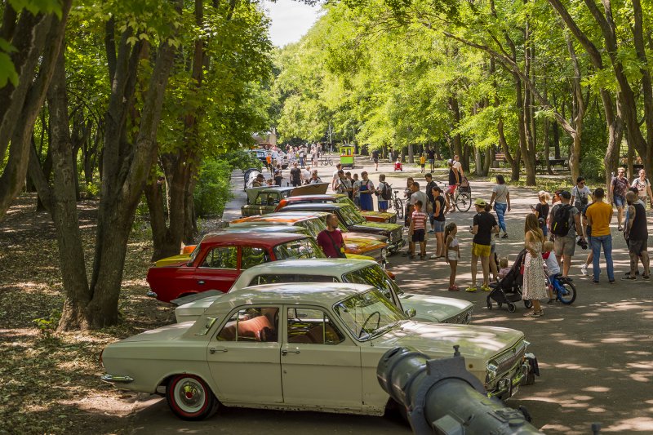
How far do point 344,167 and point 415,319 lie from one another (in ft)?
200

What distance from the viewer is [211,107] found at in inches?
808

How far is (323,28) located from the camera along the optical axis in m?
44.8

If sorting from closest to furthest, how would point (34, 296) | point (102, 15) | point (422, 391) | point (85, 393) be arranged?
point (422, 391), point (85, 393), point (102, 15), point (34, 296)

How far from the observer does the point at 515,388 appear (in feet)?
28.0

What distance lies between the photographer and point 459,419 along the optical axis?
7.00 ft

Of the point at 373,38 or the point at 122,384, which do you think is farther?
the point at 373,38

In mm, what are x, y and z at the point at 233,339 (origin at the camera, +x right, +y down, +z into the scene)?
(-984, 1281, 8984)

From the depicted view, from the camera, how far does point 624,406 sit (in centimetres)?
873

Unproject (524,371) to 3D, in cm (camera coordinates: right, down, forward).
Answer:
(206, 160, 887)

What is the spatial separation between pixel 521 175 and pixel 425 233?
1349 inches

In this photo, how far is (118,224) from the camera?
528 inches

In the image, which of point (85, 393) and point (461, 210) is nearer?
point (85, 393)

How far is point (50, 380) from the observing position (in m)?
10.7

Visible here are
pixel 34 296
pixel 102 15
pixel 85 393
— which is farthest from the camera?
pixel 34 296

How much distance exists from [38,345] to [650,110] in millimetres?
16396

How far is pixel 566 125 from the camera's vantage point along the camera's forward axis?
3322cm

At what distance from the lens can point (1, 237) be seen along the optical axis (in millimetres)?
27516

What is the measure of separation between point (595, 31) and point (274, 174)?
18391mm

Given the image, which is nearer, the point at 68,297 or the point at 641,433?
the point at 641,433

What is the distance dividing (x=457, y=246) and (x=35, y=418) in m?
8.94

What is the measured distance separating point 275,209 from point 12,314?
34.7ft

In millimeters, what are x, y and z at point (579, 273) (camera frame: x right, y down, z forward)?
(5224, 1165, 17641)
